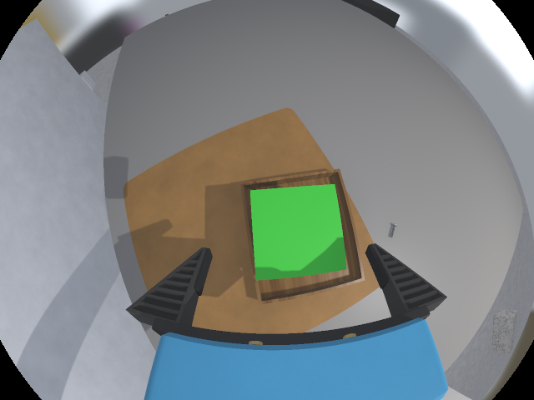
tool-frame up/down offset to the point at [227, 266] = Down 7.0 centimeters
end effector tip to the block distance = 2.1 centimeters
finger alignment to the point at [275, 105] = Left 0.7 centimeters / up 7.1 centimeters
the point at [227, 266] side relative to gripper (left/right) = Left
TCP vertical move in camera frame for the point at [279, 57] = Up
